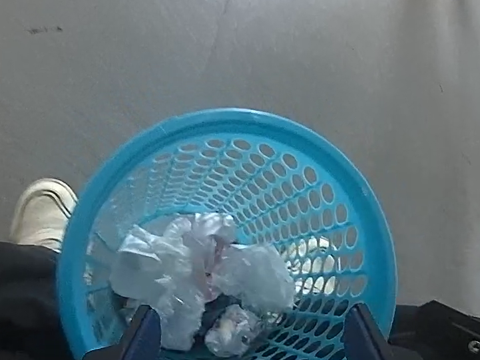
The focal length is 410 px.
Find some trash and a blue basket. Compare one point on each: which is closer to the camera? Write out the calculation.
Trash: at (238, 329), depth: about 45.3 cm
Blue basket: at (255, 167), depth: about 39.3 cm
Depths: 39.3 < 45.3
Closer: blue basket
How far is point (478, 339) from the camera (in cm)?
13.3
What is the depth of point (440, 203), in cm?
73.3
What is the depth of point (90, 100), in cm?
52.6
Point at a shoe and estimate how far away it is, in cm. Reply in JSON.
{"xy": [45, 205], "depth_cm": 43.2}
